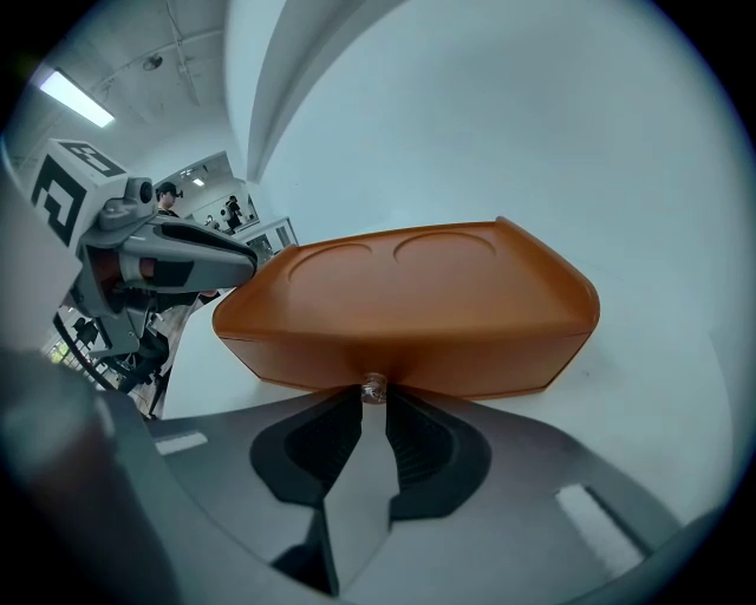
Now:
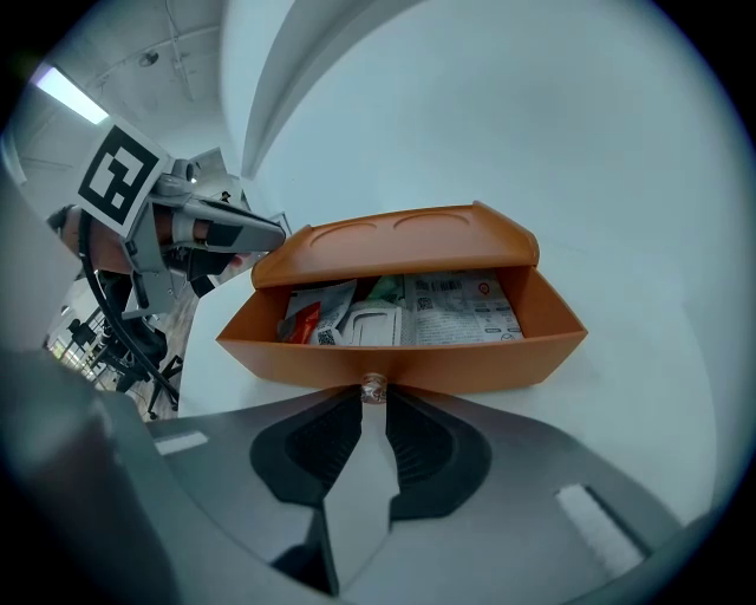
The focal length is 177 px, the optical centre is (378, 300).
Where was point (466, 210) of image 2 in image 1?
[485, 229]
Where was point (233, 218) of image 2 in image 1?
[184, 251]
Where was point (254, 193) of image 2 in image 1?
[260, 197]
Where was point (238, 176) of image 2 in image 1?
[244, 180]
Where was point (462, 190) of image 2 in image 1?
[476, 200]
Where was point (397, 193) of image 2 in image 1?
[403, 201]
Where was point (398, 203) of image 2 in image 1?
[404, 212]
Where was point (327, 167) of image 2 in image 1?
[330, 172]
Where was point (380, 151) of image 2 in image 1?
[385, 155]
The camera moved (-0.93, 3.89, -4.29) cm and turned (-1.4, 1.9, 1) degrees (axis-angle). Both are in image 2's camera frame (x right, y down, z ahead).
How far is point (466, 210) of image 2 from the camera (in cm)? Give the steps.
Match in image 1: (485, 229)
Lens distortion: too large to triangulate
Depth ≈ 19.6 cm
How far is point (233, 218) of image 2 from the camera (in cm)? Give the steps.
Match in image 1: (184, 251)
Lens distortion: too large to triangulate
Depth ≈ 11.9 cm
